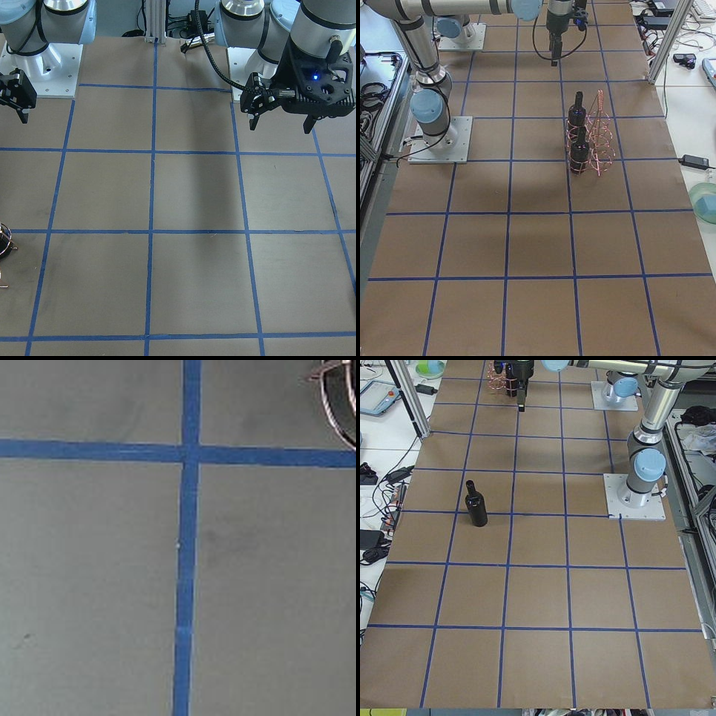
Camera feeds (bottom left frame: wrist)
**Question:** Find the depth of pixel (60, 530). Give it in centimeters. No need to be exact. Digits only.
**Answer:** 46

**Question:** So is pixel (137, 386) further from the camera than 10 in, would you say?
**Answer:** Yes.

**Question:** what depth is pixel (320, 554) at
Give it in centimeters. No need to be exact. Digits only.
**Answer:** 46

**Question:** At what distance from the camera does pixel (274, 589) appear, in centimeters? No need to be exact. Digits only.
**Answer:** 46

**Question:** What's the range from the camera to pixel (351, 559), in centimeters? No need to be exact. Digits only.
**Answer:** 46

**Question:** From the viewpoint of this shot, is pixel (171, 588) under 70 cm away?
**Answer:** Yes.

